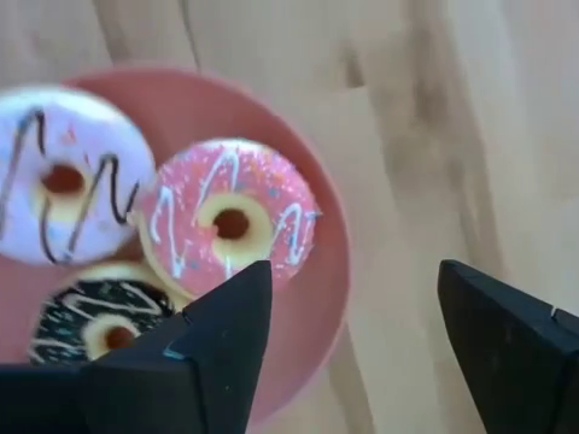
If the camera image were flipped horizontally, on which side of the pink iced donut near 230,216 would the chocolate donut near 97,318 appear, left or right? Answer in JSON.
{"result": "right"}
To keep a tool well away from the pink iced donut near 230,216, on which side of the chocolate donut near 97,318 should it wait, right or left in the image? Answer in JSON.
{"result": "left"}
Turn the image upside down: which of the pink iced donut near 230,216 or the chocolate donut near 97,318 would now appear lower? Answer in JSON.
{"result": "the pink iced donut"}
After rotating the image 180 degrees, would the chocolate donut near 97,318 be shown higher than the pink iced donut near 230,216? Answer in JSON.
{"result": "yes"}
